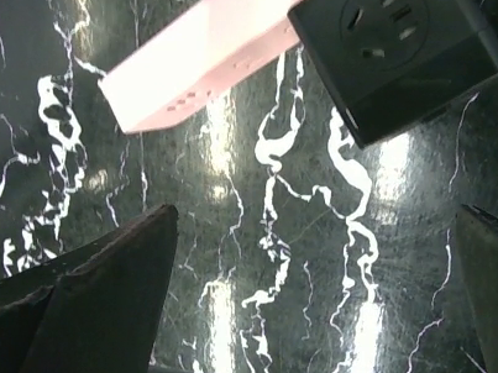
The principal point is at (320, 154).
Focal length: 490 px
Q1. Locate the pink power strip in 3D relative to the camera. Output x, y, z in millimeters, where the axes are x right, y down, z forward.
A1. (-33, -50, 193)

